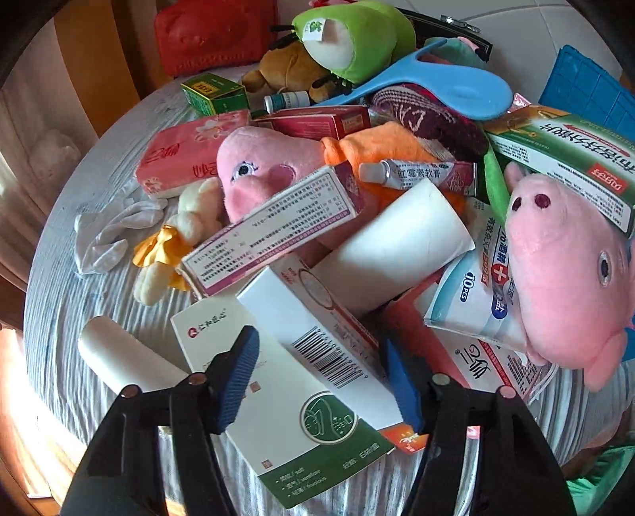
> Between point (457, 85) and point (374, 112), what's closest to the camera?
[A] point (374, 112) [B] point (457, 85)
B
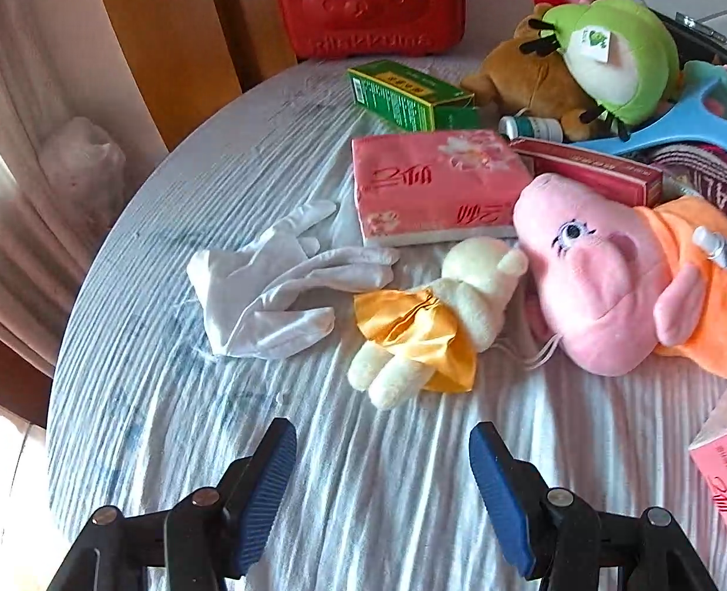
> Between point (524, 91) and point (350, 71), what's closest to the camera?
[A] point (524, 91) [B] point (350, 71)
A
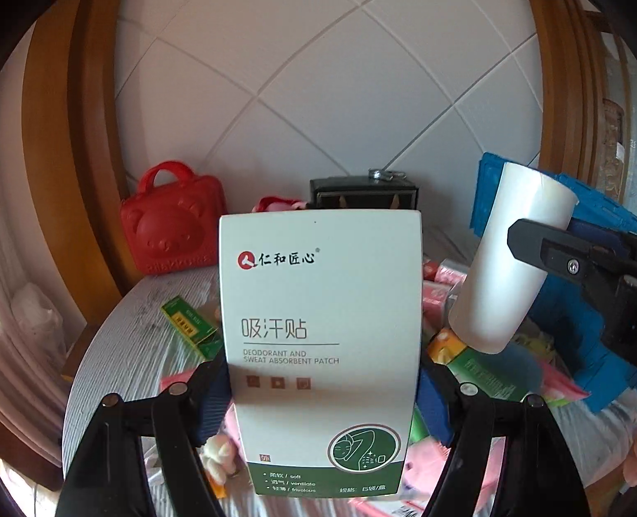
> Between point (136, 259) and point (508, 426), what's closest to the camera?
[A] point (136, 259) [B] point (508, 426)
B
